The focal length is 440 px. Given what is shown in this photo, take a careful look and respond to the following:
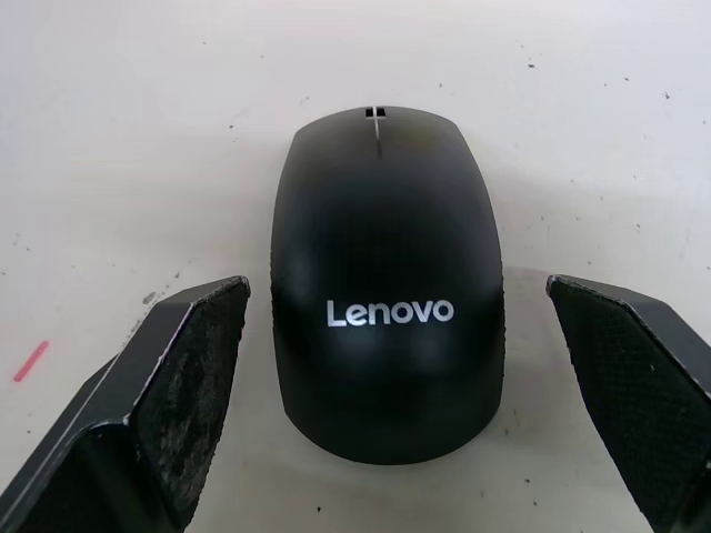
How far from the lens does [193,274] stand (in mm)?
121

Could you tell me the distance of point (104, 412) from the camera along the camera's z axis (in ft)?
0.178

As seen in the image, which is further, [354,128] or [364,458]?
[354,128]

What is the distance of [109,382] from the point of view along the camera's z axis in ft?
0.190

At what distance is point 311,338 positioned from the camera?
9.0 cm

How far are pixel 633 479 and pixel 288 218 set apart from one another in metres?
0.086

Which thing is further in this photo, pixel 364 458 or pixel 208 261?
pixel 208 261

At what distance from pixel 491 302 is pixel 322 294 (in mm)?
36

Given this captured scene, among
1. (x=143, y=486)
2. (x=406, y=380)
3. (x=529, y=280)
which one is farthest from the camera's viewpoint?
(x=529, y=280)

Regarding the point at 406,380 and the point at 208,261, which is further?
the point at 208,261

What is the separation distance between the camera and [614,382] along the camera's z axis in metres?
0.076

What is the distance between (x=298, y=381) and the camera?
9.1 centimetres

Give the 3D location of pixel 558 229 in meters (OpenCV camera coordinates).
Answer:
(0.058, -0.010, 0.126)

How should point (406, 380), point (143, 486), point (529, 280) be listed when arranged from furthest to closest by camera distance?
point (529, 280)
point (406, 380)
point (143, 486)

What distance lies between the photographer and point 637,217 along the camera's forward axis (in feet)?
0.418

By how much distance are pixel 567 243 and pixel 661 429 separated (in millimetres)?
67

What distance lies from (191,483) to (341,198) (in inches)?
2.51

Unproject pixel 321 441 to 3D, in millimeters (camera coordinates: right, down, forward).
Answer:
(-7, 37, 90)

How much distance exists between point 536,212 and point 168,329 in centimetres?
10.6

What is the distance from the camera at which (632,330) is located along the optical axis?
0.069 m

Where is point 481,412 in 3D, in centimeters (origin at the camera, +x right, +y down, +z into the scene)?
(2.6, 3.1, 9.1)

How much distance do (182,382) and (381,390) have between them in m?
0.037

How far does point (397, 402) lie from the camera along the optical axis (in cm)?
8.5
